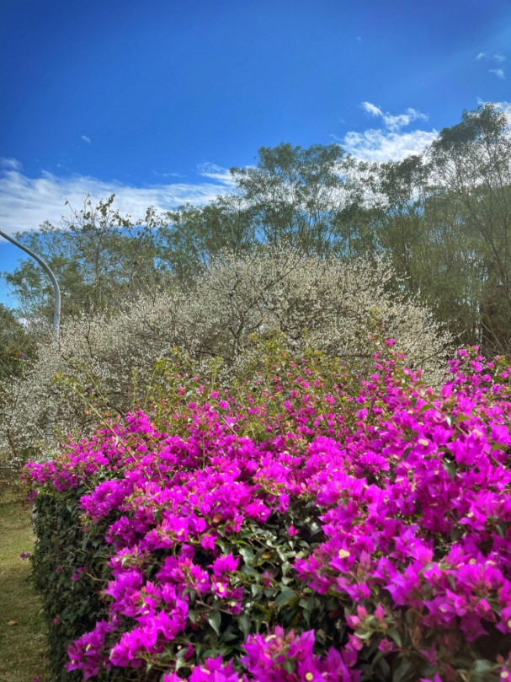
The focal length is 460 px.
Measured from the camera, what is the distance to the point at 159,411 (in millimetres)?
3158

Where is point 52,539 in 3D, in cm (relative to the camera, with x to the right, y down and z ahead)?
(-123, 121, 279)

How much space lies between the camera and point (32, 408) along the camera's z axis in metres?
6.79

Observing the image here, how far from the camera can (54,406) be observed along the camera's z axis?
6562mm

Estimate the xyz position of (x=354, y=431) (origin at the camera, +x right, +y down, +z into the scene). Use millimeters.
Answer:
(529, 479, 2443)

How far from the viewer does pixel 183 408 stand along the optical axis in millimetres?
2994

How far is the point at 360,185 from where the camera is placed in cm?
1964

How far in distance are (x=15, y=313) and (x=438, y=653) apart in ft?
55.5

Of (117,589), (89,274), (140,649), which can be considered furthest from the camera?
(89,274)

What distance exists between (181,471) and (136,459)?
0.78 ft

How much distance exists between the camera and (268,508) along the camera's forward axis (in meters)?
1.50

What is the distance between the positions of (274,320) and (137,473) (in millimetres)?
5317

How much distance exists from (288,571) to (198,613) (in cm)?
26

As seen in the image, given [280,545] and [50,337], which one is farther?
[50,337]

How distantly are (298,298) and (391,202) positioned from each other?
11362mm

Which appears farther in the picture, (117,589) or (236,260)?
(236,260)

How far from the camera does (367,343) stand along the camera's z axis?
438 cm

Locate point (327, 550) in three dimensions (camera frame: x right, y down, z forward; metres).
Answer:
(0.17, 0.50, 1.10)

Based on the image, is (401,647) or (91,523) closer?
(401,647)

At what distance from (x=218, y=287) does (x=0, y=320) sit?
830 cm

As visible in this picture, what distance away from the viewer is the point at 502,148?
45.8ft

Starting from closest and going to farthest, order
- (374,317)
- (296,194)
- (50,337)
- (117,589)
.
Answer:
(117,589) < (374,317) < (50,337) < (296,194)

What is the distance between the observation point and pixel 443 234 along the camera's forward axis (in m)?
16.1
